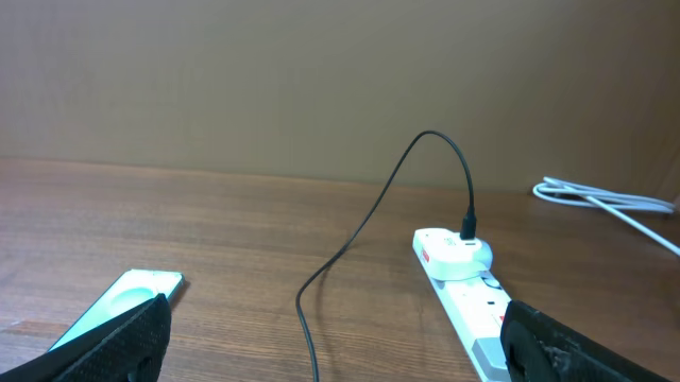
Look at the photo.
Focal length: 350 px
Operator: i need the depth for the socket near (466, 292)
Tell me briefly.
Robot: Looks like 34.3 cm.
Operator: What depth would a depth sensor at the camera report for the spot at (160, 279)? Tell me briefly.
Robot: 36.5 cm or so.
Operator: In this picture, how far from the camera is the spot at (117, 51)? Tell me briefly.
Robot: Around 58.2 cm.
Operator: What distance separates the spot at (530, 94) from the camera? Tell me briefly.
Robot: It's about 56.6 cm away.
